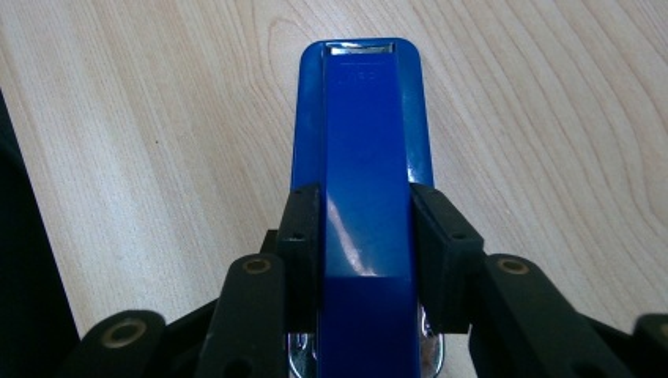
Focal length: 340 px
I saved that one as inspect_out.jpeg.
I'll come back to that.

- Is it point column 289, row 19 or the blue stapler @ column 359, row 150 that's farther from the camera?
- Point column 289, row 19.
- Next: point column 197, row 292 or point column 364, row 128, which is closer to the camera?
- Point column 364, row 128.
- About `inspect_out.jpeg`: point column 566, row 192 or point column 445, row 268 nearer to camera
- Point column 445, row 268.
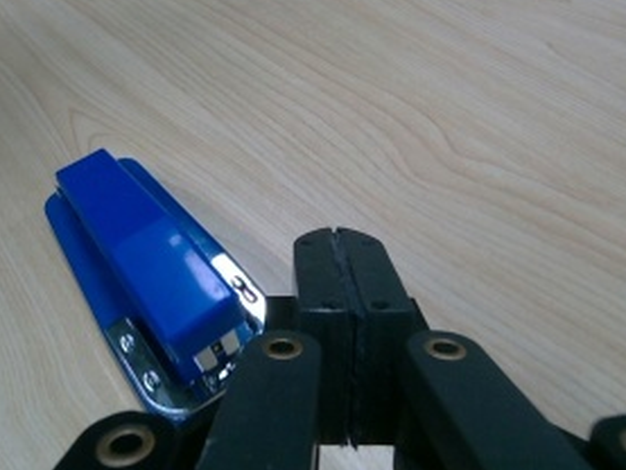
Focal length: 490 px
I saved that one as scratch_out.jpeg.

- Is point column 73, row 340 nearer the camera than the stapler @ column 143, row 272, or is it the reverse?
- The stapler @ column 143, row 272.
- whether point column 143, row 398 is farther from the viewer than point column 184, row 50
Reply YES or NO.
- NO.
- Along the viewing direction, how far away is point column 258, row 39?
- ~309 millimeters.
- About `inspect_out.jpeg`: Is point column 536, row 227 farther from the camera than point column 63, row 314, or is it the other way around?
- Point column 63, row 314.
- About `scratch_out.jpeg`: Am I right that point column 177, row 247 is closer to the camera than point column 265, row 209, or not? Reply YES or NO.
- YES.
